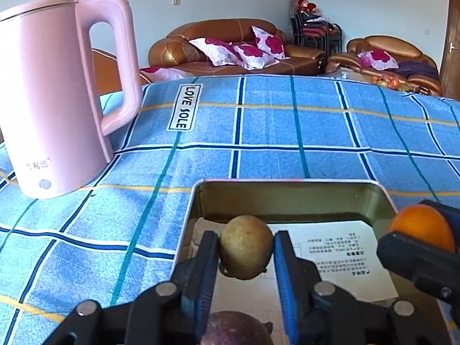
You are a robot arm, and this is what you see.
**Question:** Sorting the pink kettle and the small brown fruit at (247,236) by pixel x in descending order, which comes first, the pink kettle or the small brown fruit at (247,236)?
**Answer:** the small brown fruit

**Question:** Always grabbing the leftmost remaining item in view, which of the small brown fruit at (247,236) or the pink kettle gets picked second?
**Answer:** the small brown fruit

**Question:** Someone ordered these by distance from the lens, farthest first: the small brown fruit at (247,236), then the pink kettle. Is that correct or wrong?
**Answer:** wrong

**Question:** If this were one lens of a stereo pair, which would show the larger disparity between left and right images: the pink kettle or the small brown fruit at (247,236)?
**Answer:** the small brown fruit

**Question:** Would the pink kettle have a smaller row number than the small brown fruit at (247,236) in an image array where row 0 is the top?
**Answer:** yes

